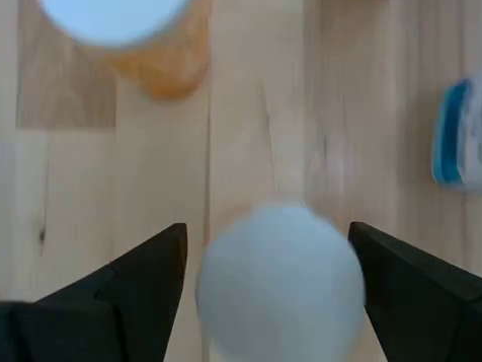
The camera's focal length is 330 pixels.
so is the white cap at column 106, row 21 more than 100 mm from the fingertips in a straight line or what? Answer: no
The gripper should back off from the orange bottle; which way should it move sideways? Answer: right
